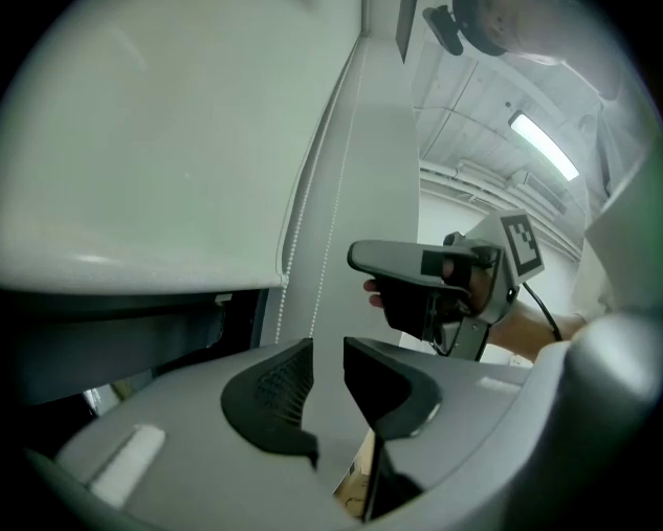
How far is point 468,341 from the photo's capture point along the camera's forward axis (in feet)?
0.360

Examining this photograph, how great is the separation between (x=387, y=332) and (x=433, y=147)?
2.276 m

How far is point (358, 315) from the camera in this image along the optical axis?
0.776 feet

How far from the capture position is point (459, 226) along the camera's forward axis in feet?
5.990

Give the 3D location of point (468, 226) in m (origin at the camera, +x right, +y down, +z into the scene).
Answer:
(1.955, -0.547, 1.809)

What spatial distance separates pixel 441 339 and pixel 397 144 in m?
0.352

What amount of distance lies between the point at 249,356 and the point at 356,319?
192mm

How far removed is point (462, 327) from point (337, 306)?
167 millimetres

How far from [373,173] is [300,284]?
237 mm

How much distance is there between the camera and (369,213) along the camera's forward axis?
253 millimetres

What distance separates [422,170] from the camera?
1528mm

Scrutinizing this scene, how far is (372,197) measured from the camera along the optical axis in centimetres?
25.6

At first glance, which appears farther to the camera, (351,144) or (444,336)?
(351,144)

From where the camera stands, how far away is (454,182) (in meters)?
1.517

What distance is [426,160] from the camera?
66.40 inches

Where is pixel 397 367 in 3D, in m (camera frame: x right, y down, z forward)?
(0.028, 0.043, 0.057)

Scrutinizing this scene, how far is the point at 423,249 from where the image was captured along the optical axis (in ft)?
0.395

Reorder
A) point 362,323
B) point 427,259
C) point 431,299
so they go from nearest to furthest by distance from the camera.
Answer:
point 427,259 < point 431,299 < point 362,323

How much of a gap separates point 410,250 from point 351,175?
0.209 metres

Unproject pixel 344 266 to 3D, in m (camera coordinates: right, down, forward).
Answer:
(0.020, 0.002, 0.247)

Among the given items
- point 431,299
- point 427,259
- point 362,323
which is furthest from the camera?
point 362,323

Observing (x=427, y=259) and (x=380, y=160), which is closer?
(x=427, y=259)
